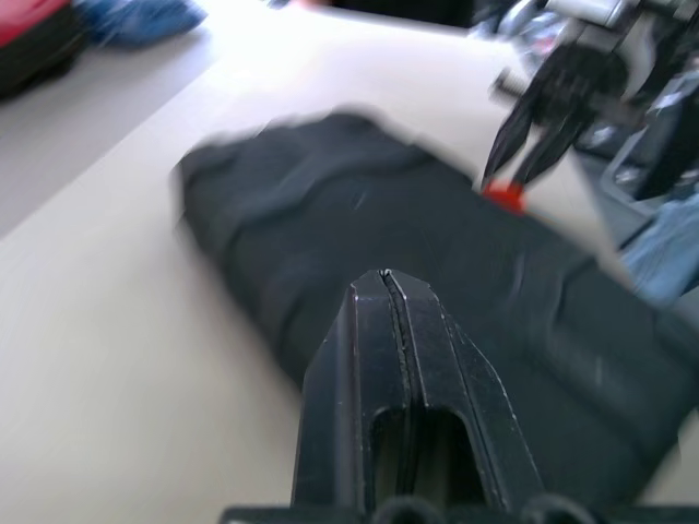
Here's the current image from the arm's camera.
[request] Let me know the depth of point 529,122. Report lengths in centimeters. Digits only.
[reply] 28.4
[request] nearer the camera? point 541,167 or point 554,294
[reply] point 554,294
[request] How far away does point 346,187 sit from the point where this was shot? Report lengths in centimeters. Digits only.
[reply] 23.4
[request] Which object lies further away from the lens, point 356,212 or point 289,299?
[reply] point 356,212
[request] distance from point 412,334 to point 541,167? Report lengths in centimeters. Digits only.
[reply] 24.6
